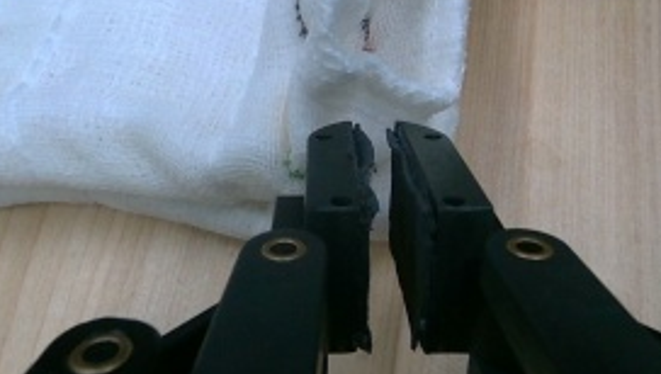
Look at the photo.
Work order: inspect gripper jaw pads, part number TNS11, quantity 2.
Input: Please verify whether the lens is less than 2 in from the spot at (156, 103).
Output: No
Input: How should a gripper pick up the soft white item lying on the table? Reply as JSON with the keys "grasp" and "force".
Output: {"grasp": "pinch a folded edge or a raised fold", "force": "gentle but firm enough that it does not slip"}
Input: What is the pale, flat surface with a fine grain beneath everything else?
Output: A light wooden tabletop
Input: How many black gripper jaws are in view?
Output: There are two black gripper jaws in view.
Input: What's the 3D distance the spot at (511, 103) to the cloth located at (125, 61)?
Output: 4 in
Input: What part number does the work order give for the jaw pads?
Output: The part number given is TNS11.
